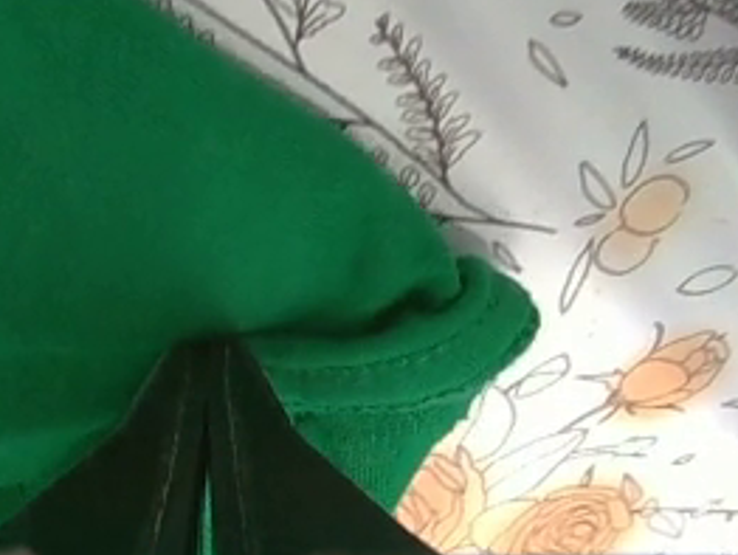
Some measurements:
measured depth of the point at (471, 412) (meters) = 0.180
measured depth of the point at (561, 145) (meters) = 0.150
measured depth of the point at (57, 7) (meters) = 0.113
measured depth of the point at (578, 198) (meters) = 0.158
